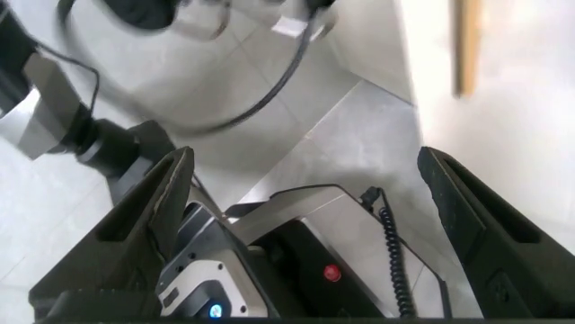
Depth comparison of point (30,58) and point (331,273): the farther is point (331,273).
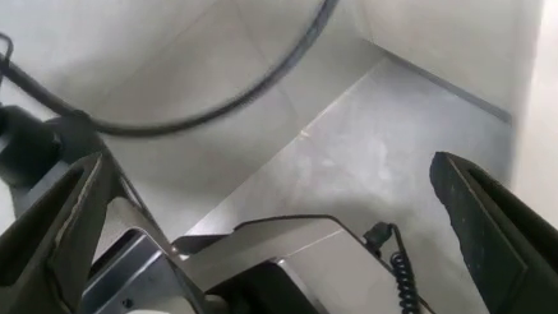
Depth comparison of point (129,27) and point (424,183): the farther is point (424,183).
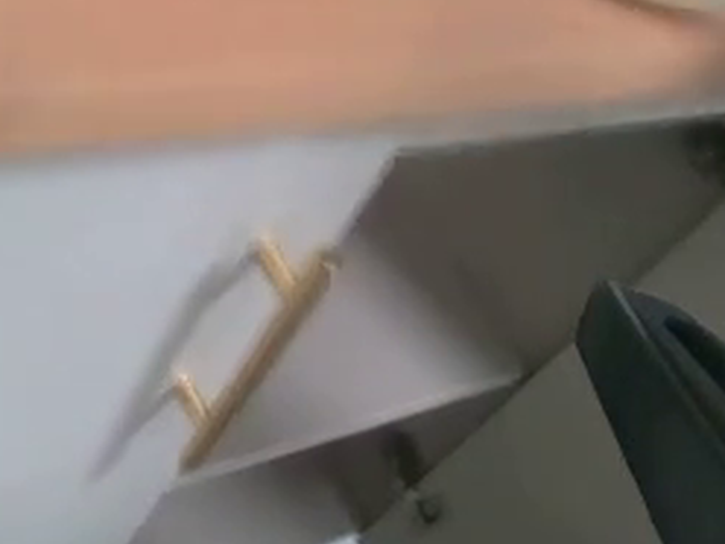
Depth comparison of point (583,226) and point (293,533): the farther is point (293,533).
